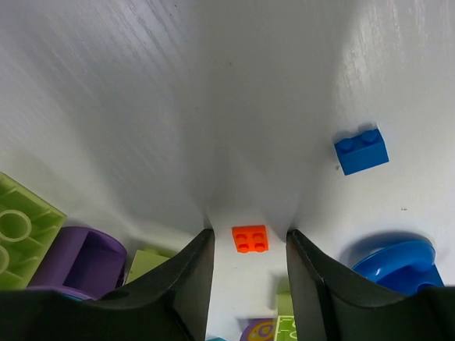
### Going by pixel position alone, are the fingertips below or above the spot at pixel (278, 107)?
below

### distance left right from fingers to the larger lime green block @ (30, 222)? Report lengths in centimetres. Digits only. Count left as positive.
9.2

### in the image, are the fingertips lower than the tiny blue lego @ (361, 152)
yes

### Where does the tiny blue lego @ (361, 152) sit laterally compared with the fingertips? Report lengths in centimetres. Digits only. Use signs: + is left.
-3.9

